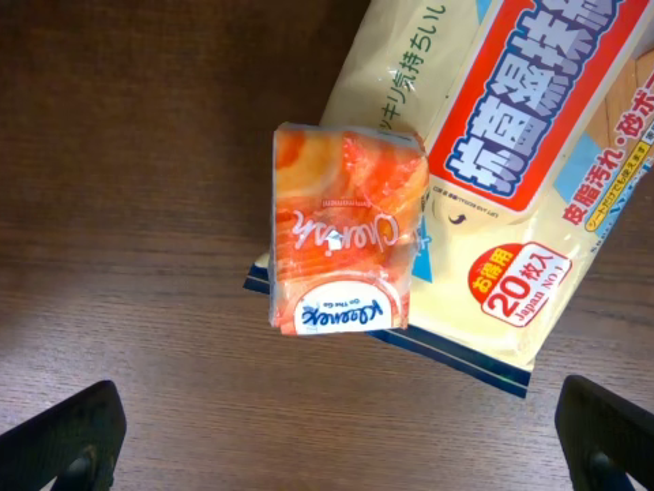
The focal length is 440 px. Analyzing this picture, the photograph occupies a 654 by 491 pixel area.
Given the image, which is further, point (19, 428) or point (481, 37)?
point (481, 37)

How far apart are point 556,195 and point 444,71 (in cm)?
6.3

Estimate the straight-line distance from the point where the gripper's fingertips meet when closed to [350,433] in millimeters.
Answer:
150

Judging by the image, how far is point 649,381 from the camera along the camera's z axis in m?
0.21

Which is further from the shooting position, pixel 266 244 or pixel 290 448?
pixel 290 448

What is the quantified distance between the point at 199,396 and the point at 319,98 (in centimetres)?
16.0

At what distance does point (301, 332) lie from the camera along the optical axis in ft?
0.54

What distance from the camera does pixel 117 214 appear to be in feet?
0.69

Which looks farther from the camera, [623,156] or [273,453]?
[273,453]

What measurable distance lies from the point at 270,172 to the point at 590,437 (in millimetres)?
156

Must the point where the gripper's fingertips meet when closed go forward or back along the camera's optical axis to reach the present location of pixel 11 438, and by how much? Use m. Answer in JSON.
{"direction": "back", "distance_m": 0.026}

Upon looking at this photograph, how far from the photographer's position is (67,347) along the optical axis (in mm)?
230

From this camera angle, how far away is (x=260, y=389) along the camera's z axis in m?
0.23

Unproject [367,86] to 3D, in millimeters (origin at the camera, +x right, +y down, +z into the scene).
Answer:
(15, -59, 164)

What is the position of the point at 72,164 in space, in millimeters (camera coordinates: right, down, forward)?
(-116, -37, 205)

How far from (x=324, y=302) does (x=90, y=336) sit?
0.14 m

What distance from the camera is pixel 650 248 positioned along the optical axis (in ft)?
0.64

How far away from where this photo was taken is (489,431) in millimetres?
224

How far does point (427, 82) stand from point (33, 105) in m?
0.17

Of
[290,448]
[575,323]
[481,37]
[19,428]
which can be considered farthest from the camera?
[290,448]

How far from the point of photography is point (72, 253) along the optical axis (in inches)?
8.53

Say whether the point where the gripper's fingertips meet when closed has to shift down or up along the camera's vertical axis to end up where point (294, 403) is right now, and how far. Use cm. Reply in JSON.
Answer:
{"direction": "down", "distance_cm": 4.7}

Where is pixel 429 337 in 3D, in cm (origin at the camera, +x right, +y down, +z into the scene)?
(4.6, 4.1, 19.8)

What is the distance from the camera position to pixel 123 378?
23.3 centimetres

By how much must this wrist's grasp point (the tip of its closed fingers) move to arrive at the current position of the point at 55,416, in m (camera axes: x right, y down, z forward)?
(-0.049, -0.005, -0.018)

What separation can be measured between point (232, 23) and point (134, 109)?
2.25 inches

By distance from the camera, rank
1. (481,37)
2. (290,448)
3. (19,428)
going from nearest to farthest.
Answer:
(19,428), (481,37), (290,448)
